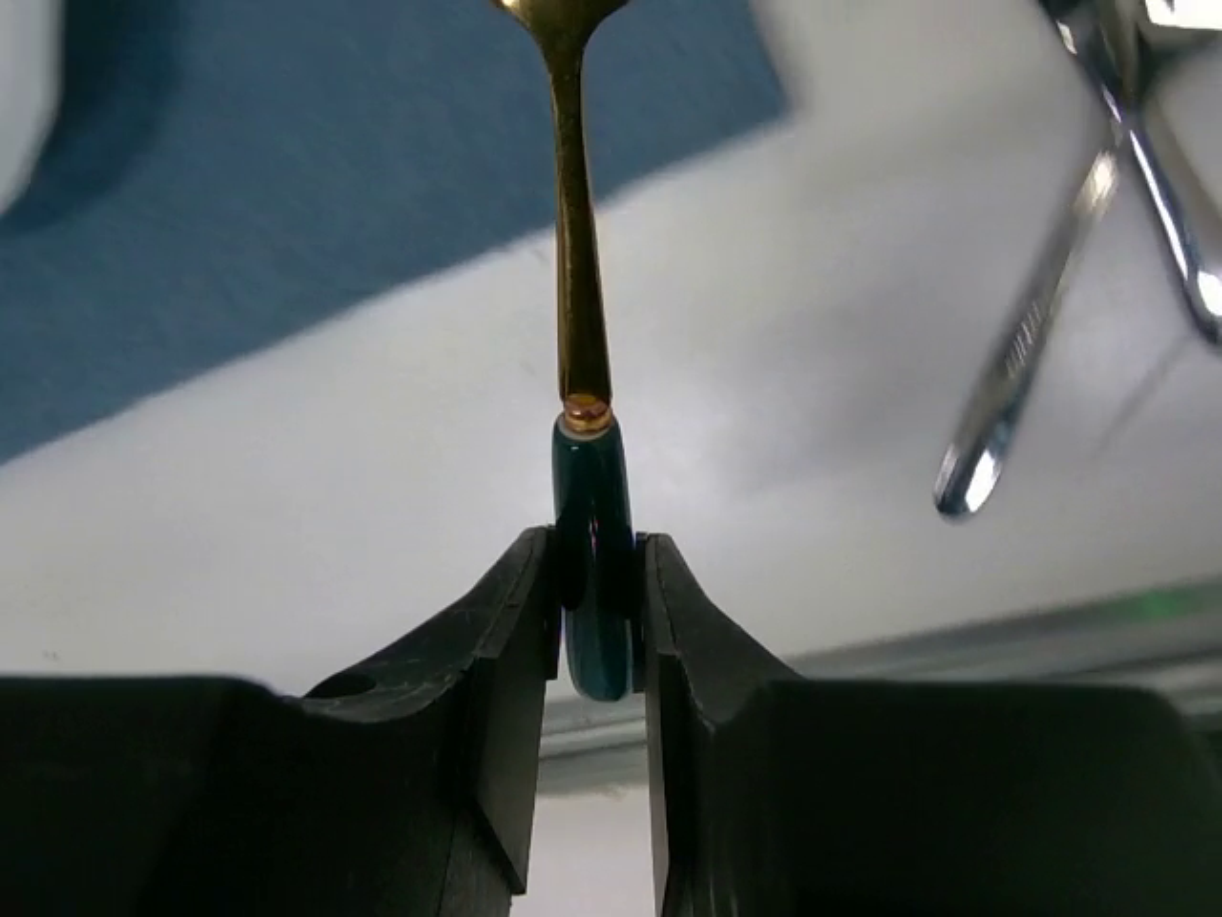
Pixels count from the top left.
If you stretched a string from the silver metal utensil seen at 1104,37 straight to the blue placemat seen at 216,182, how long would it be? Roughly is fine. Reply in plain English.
24cm

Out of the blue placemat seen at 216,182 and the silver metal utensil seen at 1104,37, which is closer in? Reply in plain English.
Pretty sure it's the silver metal utensil.

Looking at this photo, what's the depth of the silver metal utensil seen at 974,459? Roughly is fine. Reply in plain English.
23cm or so.

